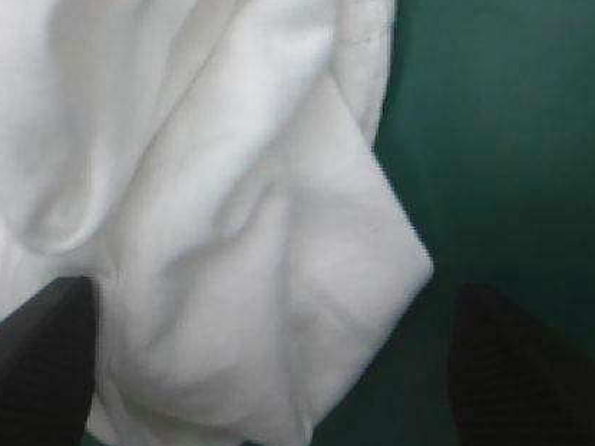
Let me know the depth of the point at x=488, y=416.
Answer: 11.0 cm.
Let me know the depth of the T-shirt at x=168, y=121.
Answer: 12.2 cm.
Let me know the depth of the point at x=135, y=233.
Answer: 12.2 cm.
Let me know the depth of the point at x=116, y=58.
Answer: 11.1 cm.
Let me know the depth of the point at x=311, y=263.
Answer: 13.4 cm.
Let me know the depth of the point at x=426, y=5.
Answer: 12.9 cm.
